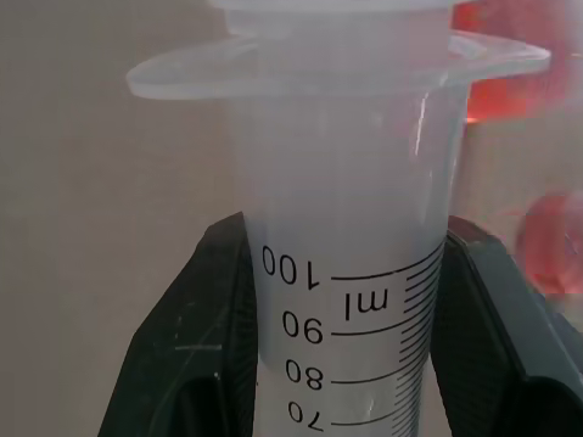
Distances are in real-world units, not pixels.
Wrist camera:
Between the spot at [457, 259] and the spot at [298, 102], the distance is 0.034 m.
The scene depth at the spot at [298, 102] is 0.063 m.
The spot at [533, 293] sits 0.066 m from the camera.
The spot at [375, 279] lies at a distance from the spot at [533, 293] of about 0.022 m.
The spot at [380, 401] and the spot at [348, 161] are 0.044 m apart.
